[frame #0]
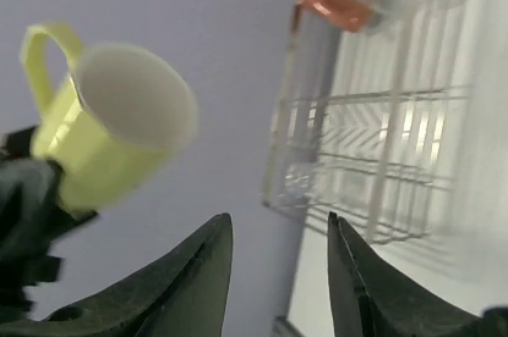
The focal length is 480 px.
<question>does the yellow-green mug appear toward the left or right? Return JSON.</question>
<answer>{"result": "left"}</answer>
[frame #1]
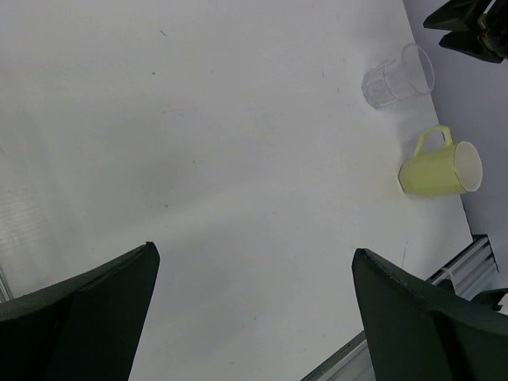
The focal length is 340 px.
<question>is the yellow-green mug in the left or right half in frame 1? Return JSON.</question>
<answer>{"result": "right"}</answer>
